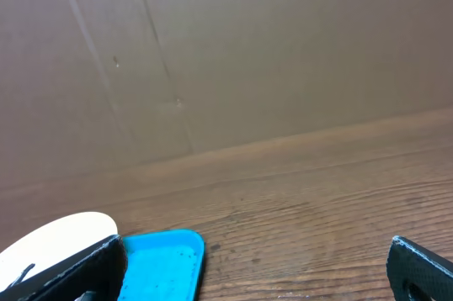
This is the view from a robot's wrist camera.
Is the white plate seen at x=75, y=231 closer to the image's right edge than to its left edge? -> No.
If this photo were printed as a transparency, would the white plate seen at x=75, y=231 appear on the left or right when viewed face-up? -> Left.
